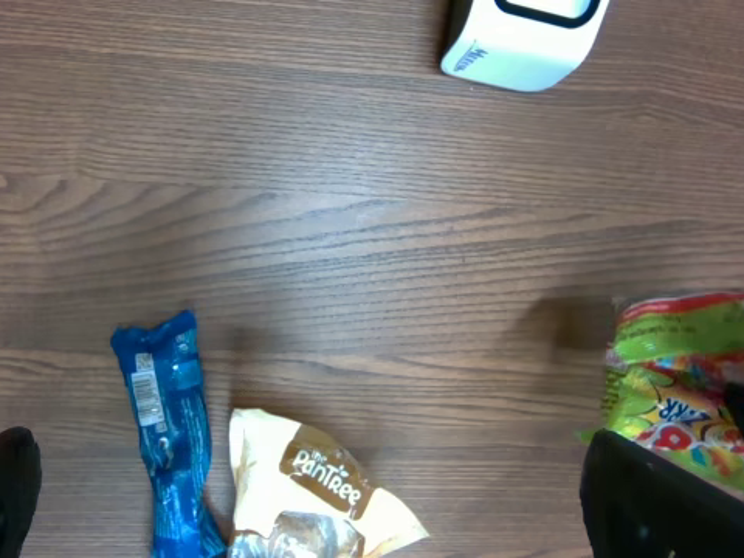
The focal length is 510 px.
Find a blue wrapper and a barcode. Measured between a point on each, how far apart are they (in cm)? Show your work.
Blue wrapper: at (155, 351), depth ≈ 34.7 cm
Barcode: at (144, 378), depth ≈ 34.2 cm
Offset in the image plane ≈ 1.9 cm
Depth offset = 34.7 − 34.2 = 0.5 cm
Total distance = √(offset in the image plane² + depth offset²) = √(1.9² + 0.5²) = 2.0 cm
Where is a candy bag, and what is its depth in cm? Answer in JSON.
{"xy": [316, 512], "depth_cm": 34.6}
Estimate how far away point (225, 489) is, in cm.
38.4
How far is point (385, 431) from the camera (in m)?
0.397
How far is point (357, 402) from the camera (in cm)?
39.2
